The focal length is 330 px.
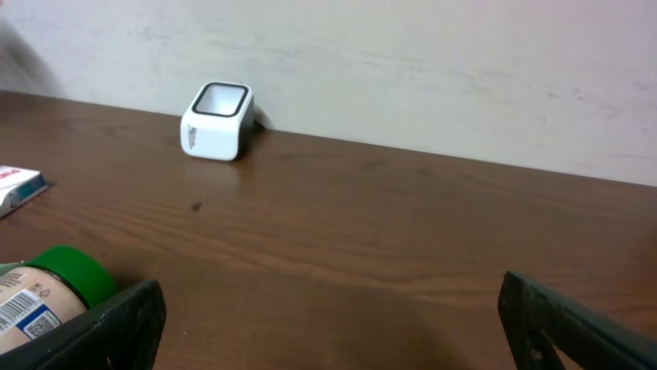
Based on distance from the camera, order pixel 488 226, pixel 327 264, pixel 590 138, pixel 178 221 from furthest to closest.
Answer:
pixel 590 138 > pixel 488 226 > pixel 178 221 > pixel 327 264

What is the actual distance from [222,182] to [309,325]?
0.25 m

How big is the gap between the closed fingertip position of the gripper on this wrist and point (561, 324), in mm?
56

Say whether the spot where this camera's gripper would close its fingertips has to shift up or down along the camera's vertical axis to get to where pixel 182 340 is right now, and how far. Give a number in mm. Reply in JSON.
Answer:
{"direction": "down", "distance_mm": 86}

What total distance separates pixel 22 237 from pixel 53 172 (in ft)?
0.45

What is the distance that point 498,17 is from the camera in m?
0.49

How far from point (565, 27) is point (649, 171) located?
0.989 feet

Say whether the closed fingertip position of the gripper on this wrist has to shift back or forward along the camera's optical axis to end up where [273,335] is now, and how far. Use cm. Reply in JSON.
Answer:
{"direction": "forward", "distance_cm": 17.1}

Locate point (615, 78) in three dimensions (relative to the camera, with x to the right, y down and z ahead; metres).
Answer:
(0.447, -0.162, 0.509)

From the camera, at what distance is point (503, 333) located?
0.940 feet

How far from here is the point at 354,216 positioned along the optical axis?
0.41m

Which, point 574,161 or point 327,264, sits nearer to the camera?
point 327,264

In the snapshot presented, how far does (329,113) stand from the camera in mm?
605

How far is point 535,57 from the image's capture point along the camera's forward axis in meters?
0.51

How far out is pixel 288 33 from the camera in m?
0.55

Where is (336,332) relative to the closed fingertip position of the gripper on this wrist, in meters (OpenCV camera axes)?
(0.009, 0.087, 0.178)

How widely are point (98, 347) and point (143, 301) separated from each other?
0.02 metres

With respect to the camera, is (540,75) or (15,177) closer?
(15,177)

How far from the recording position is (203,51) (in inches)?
23.07

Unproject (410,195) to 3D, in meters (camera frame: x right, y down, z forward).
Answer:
(0.119, 0.017, 0.469)

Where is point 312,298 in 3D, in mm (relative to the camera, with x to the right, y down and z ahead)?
(-12, 104, 300)

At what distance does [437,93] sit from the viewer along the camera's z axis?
21.97 inches

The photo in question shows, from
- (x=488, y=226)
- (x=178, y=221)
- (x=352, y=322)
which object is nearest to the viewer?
(x=352, y=322)

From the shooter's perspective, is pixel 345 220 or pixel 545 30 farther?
pixel 545 30

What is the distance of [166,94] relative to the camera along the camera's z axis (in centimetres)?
63.5

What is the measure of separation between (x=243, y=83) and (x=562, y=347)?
0.61 meters

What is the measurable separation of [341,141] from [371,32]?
188 millimetres
